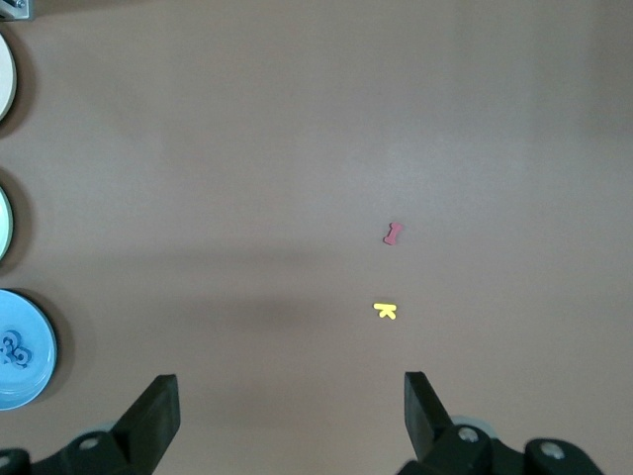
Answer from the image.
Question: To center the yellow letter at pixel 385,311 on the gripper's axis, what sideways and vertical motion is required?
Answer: 11.5 centimetres to the right and 9.7 centimetres down

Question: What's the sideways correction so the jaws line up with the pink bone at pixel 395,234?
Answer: 12.9 centimetres to the right

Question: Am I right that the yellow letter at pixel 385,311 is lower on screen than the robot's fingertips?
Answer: no

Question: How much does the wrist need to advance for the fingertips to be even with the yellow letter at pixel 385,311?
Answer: 40.6 centimetres

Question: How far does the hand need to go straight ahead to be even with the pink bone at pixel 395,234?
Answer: 41.3 centimetres

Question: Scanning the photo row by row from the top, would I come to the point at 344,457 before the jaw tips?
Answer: no

